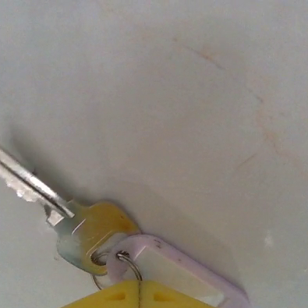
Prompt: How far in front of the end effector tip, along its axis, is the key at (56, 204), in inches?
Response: 0.3 in

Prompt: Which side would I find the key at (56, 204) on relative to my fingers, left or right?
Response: left

